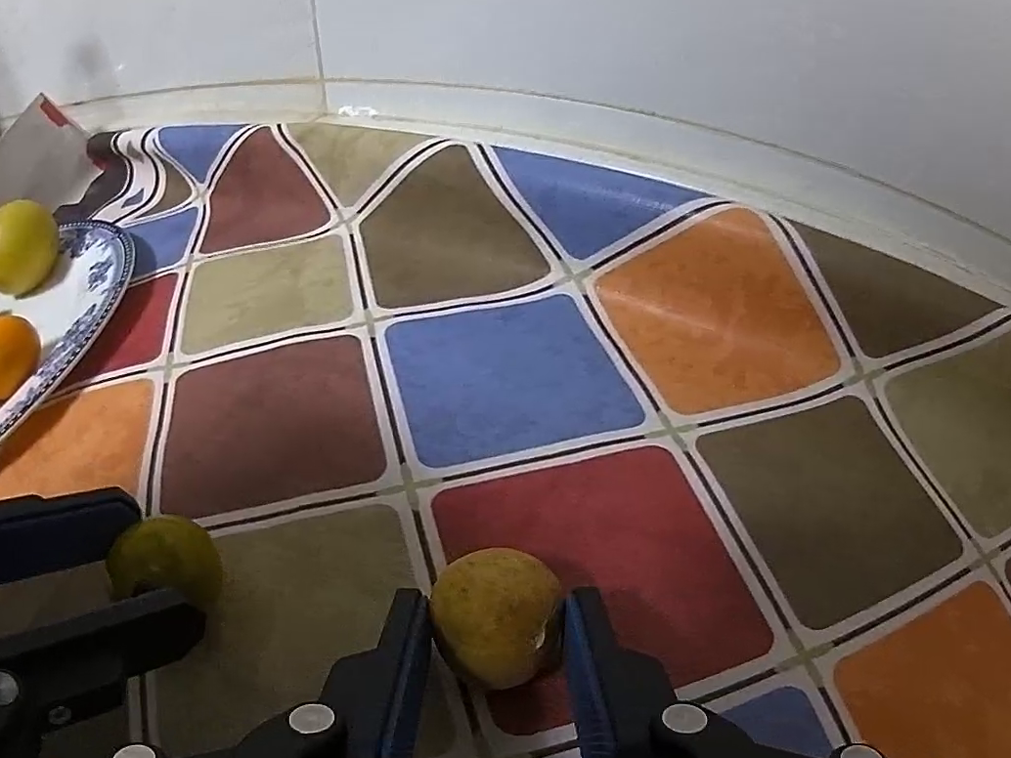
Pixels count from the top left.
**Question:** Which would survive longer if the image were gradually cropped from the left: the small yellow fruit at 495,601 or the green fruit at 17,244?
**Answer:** the small yellow fruit

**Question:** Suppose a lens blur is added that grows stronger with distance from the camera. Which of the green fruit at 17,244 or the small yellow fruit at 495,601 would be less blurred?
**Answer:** the small yellow fruit

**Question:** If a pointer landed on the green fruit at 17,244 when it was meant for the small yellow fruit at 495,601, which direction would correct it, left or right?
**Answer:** right

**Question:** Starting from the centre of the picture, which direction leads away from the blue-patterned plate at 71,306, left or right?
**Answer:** right

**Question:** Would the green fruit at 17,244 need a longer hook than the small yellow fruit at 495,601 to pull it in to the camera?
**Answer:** yes

